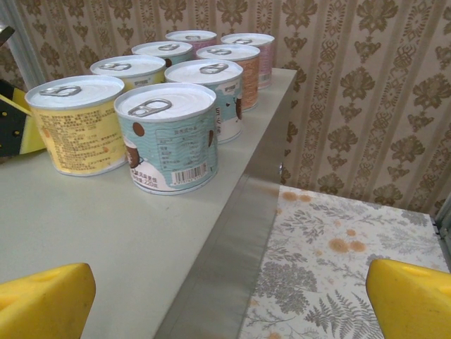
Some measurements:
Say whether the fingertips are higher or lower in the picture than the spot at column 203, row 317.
higher
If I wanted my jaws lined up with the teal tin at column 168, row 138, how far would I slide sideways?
4.0 centimetres to the left
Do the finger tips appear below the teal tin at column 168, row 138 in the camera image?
yes
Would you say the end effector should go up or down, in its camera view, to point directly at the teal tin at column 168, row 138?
up
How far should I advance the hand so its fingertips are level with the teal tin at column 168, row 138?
approximately 10.6 centimetres
